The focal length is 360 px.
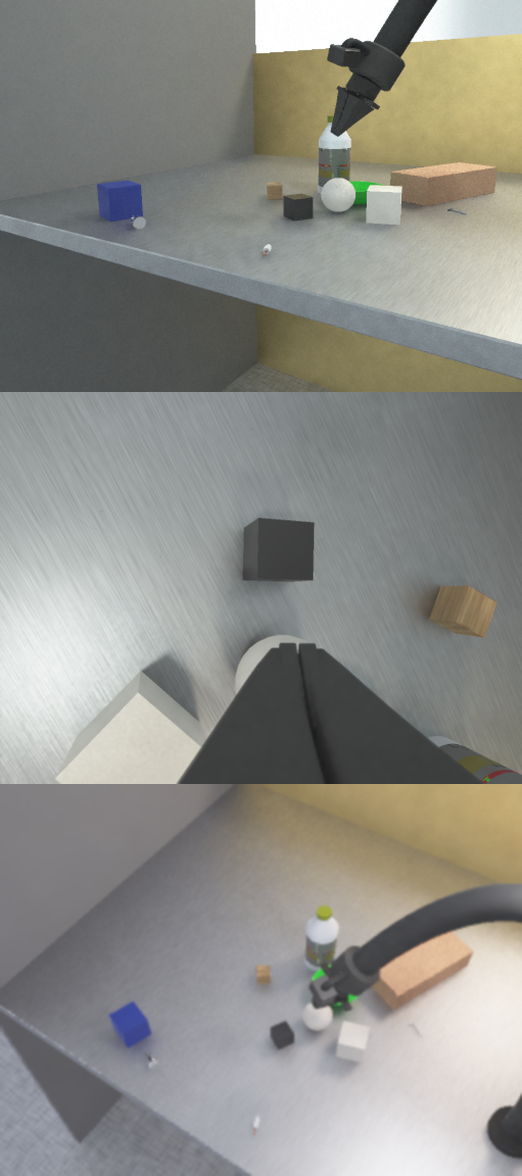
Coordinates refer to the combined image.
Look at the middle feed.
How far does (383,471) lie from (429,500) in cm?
4.5

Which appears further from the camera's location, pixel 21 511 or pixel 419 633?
pixel 419 633

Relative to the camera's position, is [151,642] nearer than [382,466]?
Yes

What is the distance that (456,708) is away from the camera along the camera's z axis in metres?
0.29

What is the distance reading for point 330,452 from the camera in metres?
0.26

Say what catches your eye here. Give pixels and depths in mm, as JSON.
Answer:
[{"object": "cube", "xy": [278, 550], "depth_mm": 209}, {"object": "block", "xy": [134, 740], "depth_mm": 171}]

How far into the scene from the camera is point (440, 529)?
11.22 inches

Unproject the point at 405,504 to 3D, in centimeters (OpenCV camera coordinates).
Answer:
(11.0, -6.3, 27.6)

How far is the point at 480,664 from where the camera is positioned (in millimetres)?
295

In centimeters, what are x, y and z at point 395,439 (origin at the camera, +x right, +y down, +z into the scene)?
(10.1, -11.1, 27.3)

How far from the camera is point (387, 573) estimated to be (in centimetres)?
27.0

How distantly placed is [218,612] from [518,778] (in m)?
0.21

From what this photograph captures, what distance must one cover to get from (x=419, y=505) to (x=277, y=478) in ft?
0.38

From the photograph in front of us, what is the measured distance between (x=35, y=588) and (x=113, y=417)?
0.11 metres

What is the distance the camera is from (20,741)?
0.20 metres

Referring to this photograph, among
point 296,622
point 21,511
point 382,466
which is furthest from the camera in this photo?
point 382,466

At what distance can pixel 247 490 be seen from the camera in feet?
0.79

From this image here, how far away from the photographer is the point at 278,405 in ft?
0.81
